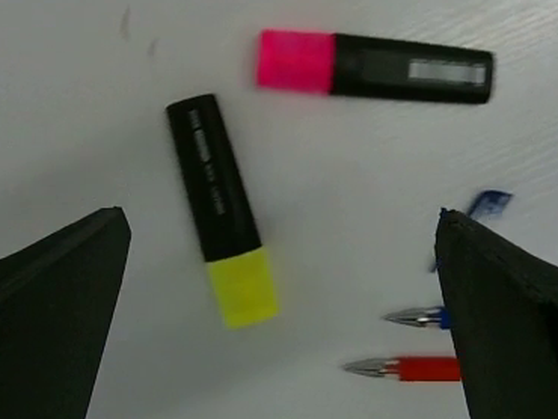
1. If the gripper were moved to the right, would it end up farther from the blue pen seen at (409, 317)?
Nope
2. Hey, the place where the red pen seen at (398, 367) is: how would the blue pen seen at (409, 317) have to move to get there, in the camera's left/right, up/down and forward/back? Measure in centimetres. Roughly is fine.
0 cm to the left, 2 cm down and 0 cm back
